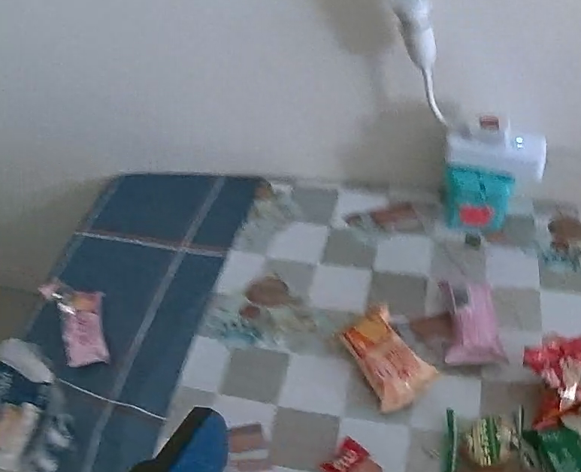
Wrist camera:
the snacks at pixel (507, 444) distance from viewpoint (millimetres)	343
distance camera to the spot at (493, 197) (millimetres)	488
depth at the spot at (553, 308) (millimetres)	447
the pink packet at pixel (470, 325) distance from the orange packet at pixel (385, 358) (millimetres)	89
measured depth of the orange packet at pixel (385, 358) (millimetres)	414
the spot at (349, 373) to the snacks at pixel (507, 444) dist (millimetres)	171
